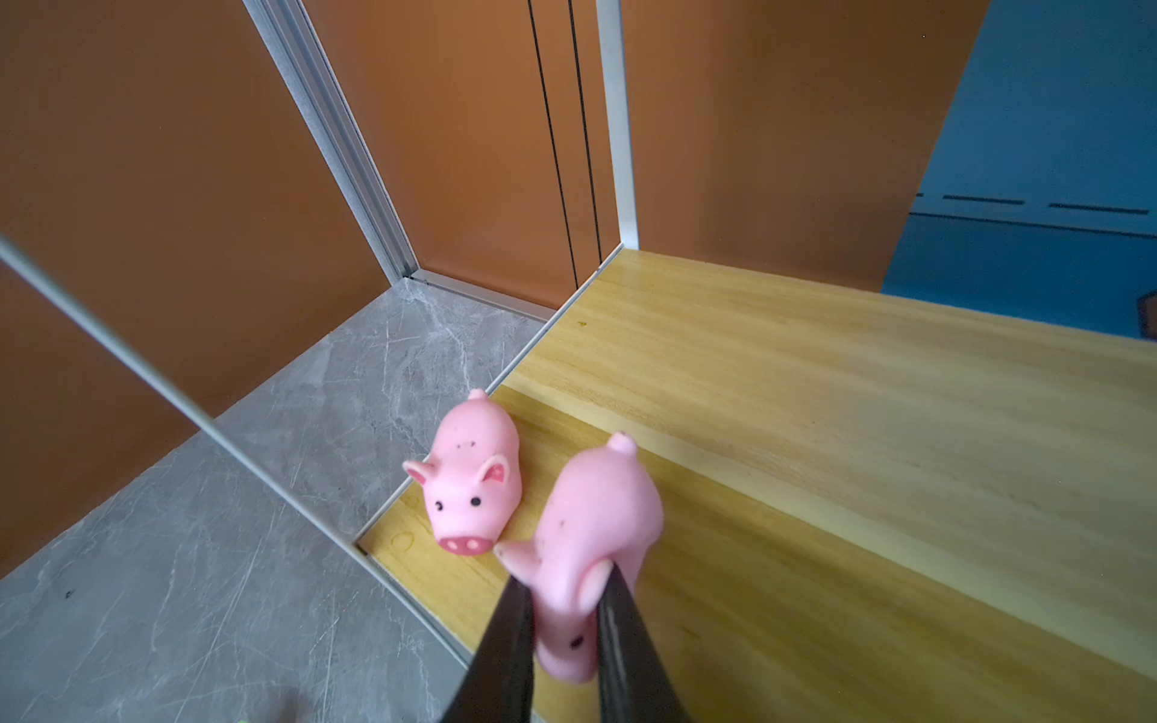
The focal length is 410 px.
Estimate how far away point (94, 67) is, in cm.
37.3
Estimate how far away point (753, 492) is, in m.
0.130
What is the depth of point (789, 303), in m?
0.189
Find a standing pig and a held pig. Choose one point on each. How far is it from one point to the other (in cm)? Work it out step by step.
Standing pig: pixel (469, 488), depth ≈ 12.3 cm
Held pig: pixel (595, 532), depth ≈ 8.4 cm
Gap across the image ≈ 3.5 cm
Depth gap = 12.3 − 8.4 = 3.9 cm
Total distance = √(gap across the image² + depth gap²) = √(3.5² + 3.9²) = 5.2 cm
